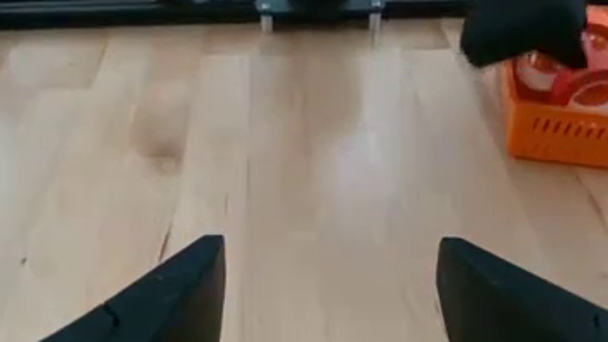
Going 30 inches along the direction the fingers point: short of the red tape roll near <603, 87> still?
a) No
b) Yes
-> a
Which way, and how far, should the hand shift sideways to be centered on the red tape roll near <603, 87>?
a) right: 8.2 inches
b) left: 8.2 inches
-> a
